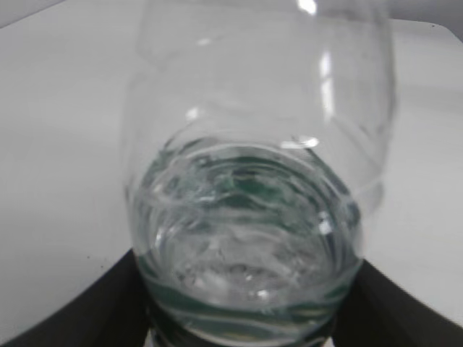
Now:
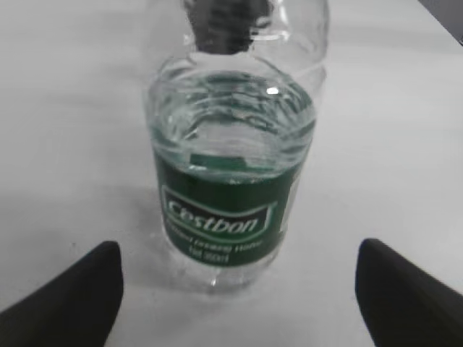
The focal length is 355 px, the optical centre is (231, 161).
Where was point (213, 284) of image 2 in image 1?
out of view
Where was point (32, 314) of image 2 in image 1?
on the gripper
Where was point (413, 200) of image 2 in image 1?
out of view
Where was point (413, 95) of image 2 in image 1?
out of view
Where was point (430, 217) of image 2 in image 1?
out of view
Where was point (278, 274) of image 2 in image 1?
out of view
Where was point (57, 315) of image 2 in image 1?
on the gripper
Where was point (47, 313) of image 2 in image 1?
on the gripper
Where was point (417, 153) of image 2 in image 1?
out of view
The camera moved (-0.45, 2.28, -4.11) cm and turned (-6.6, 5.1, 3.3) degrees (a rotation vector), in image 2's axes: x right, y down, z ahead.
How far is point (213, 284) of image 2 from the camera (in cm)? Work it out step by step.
Match in image 1: out of view, so can't triangulate
Depth by eye ≈ 19.1 cm
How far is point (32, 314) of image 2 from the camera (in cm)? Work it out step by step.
Match in image 1: it moves with the camera, so can't triangulate
Depth by eye ≈ 7.8 cm
